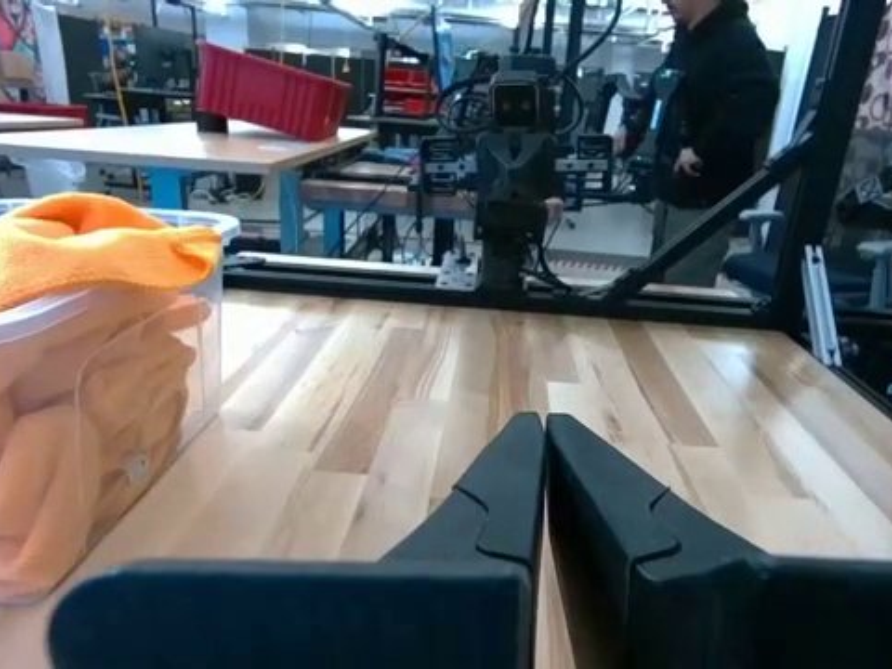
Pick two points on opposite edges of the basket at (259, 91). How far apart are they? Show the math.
Real size ≈ 19.0 cm
Edge pixels: (260, 123), (277, 64)
Size in pixels = sqrt((277 - 260)^2 + (123 - 64)^2) = 61 px
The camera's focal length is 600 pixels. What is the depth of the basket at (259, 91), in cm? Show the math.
Depth = focal length * real size / size in pixels = 600 * 19.0 / 61 = 186.9 cm
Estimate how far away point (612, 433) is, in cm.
48.6
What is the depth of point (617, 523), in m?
0.067
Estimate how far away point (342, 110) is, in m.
2.173
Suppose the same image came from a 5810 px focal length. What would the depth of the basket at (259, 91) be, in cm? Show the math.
Depth = focal length * real size / size in pixels = 5810 * 19.0 / 61 = 1809.7 cm
